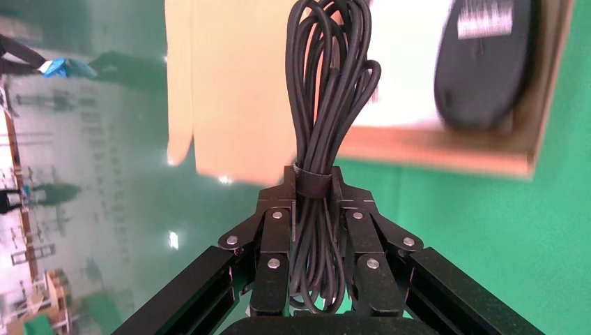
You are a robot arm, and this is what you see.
depth reading for the surface at column 316, row 172 ... 152 millimeters.
est. distance the surface at column 387, row 301 to the surface at column 261, row 223 ... 58 millimeters.
the surface at column 438, row 303 distance from viewpoint ... 92 millimeters.
the surface at column 440, row 302 camera range ... 91 millimeters.
farther from lens, the surface at column 306, row 130 or the surface at column 261, row 223 ... The surface at column 306, row 130.
the surface at column 312, row 183 depth from viewpoint ... 153 millimeters.
real distance the surface at column 312, row 183 to the surface at column 306, row 130 ... 27 millimeters.
